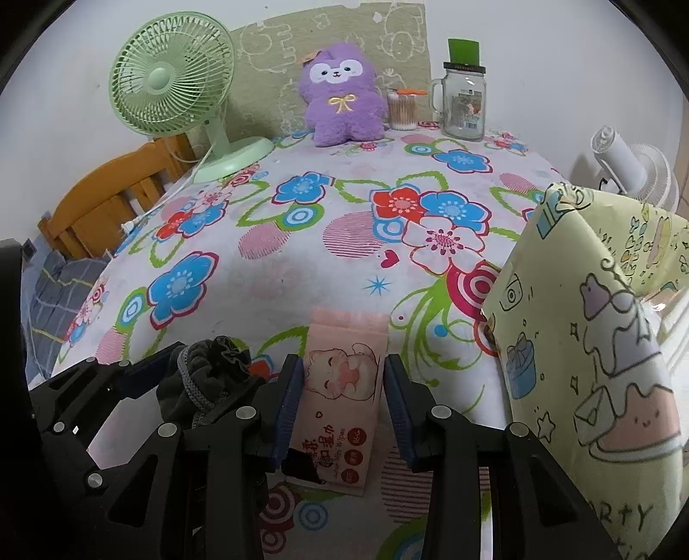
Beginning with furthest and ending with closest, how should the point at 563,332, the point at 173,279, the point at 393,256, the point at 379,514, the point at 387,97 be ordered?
the point at 387,97 > the point at 173,279 > the point at 393,256 > the point at 379,514 > the point at 563,332

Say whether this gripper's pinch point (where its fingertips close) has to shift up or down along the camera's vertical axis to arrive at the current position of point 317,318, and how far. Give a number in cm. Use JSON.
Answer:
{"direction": "up", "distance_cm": 2.4}

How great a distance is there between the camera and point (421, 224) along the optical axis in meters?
0.222

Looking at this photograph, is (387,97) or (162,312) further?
(387,97)

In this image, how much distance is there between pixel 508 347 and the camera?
115mm

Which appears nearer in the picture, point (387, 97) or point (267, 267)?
point (267, 267)

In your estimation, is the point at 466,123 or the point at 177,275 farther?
the point at 466,123

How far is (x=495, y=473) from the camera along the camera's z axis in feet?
0.196

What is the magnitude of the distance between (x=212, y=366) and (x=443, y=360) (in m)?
0.125

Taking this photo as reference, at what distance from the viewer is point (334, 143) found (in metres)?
0.385

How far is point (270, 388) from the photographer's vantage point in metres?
0.093

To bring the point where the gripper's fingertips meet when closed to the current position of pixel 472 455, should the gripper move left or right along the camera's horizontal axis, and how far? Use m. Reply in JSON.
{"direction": "right", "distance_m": 0.034}

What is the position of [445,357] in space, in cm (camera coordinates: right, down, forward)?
(6.0, 3.6, 14.3)

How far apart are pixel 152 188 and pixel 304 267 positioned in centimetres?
64.2

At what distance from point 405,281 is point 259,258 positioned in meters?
0.126

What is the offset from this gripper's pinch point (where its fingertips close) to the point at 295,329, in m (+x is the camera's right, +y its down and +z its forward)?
(-0.032, -0.014, 0.042)

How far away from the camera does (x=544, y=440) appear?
0.071 meters

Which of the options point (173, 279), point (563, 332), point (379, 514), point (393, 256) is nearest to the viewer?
point (563, 332)

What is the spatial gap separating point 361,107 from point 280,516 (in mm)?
484

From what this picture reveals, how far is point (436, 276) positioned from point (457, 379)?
0.078 meters

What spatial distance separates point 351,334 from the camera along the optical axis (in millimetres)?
130

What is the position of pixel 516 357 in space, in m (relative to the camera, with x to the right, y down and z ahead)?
(0.084, 0.030, 0.105)

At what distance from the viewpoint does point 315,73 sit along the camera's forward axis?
0.335 meters

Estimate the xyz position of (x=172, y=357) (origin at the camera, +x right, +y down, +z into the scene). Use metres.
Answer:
(-0.100, 0.036, 0.130)

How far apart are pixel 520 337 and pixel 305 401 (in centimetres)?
10.6

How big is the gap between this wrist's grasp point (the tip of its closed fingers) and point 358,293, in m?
0.066

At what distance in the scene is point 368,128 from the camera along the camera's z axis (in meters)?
0.366
